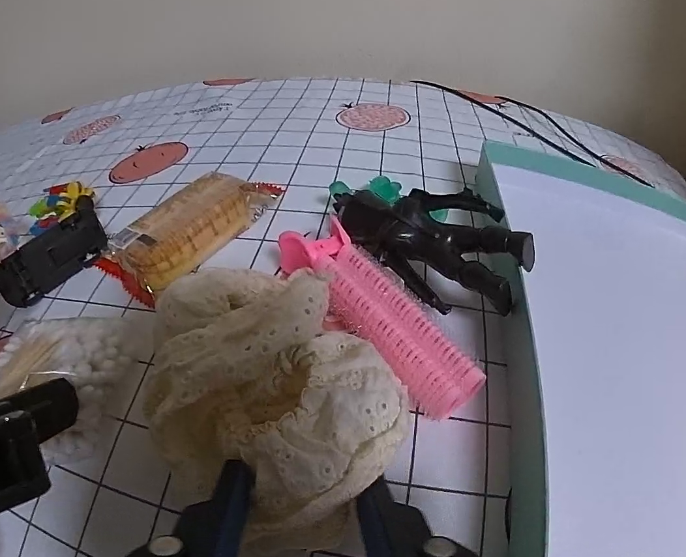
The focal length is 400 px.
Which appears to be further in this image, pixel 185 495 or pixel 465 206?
pixel 465 206

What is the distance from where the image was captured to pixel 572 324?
0.17m

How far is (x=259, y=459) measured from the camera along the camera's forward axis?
95mm

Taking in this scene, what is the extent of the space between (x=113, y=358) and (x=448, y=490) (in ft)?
0.48

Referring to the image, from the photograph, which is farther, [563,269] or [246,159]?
[246,159]

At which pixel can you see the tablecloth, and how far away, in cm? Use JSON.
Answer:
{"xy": [356, 122], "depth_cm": 31.9}

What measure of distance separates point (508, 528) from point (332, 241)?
5.51 inches

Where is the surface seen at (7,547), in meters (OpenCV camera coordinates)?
(-0.133, 0.099, 0.089)

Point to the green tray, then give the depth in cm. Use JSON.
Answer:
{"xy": [519, 324], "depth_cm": 15.5}

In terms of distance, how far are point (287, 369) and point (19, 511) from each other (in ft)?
0.43

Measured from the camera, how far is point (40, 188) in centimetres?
28.7

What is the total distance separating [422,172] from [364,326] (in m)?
0.14

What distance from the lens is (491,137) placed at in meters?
0.31

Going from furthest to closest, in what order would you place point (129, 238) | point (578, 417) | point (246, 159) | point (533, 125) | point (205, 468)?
point (533, 125)
point (246, 159)
point (129, 238)
point (578, 417)
point (205, 468)

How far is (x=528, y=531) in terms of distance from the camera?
0.10m

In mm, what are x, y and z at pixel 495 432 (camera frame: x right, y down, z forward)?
(59, 54, 135)

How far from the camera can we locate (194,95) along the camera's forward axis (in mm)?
408

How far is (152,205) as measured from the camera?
0.24 meters

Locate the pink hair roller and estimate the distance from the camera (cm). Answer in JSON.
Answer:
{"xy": [395, 324], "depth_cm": 15.7}

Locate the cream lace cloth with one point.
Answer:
(271,376)

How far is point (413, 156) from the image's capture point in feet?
0.91
